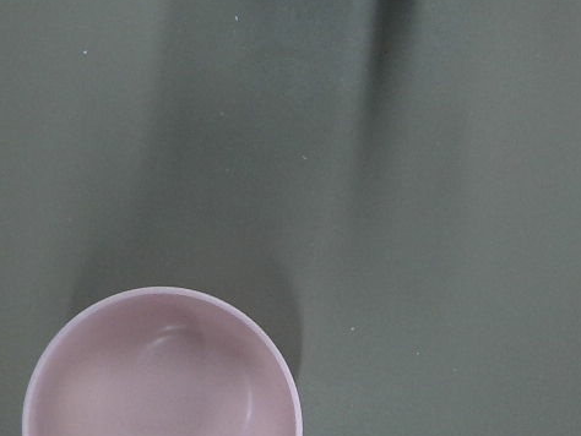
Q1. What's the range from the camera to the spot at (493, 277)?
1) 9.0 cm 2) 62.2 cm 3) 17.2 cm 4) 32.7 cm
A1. 4)

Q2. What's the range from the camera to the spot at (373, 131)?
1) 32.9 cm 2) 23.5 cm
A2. 1)

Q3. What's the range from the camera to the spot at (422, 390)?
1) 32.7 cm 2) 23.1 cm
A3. 1)

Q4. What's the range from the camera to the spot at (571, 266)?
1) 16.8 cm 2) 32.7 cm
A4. 2)

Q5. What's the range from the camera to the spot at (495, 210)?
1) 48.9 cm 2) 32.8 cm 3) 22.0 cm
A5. 2)

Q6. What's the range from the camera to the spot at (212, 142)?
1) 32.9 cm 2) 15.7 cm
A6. 1)

